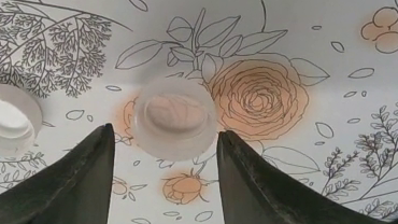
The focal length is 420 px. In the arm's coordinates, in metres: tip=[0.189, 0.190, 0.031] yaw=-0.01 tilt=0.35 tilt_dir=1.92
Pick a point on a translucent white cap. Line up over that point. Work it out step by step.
Translucent white cap: at (176, 118)
Where the gripper would land: (173, 101)
Gap right in the picture ≈ 0.001 m
Gap up in the picture ≈ -0.008 m
Picture right, in the arm's axes = (cos(yaw), sin(yaw)) = (cos(-0.01), sin(-0.01)) = (1.000, -0.010)
Picture up, in the arm's axes = (-sin(yaw), cos(yaw)) = (0.010, 1.000)
Move = gap right * picture right + gap up * picture up = 0.001 * (1.000, -0.010) + (-0.008) * (0.010, 1.000) = (0.001, -0.008) m
Goal = tip + move = (0.189, 0.190) + (0.001, -0.008) = (0.190, 0.182) m
Length of the move = sqrt(0.001^2 + (-0.008)^2) = 0.008 m
Lined up already (within 0.02 m)? 0.008 < 0.02, so yes
